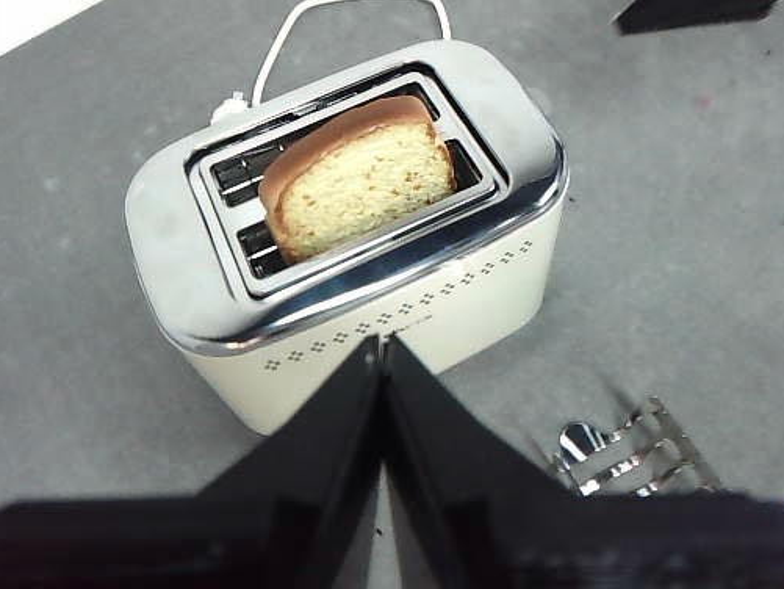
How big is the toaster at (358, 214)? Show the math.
Real size ≈ 25.1 cm
Endpoints: (198, 369), (508, 71)
Size in the image = sqrt((508 - 198)^2 + (369 - 71)^2) = 430 px
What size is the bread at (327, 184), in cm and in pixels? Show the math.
Real size ≈ 10.0 cm
Endpoints: (266, 211), (437, 137)
Size in the image = sqrt((437 - 266)^2 + (211 - 137)^2) = 186 px
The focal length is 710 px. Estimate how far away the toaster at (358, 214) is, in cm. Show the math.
Depth = focal length * real size / size in the image = 710 * 25.1 / 430 = 41.4 cm
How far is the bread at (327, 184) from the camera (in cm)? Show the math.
Depth = focal length * real size / size in the image = 710 * 10.0 / 186 = 38.2 cm
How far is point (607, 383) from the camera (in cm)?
50.8
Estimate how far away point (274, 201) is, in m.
0.371
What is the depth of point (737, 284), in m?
0.538
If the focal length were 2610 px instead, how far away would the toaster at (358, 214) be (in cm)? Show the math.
Depth = focal length * real size / size in the image = 2610 * 25.1 / 430 = 152.4 cm
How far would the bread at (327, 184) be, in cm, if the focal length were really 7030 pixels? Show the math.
Depth = focal length * real size / size in the image = 7030 * 10.0 / 186 = 378.0 cm
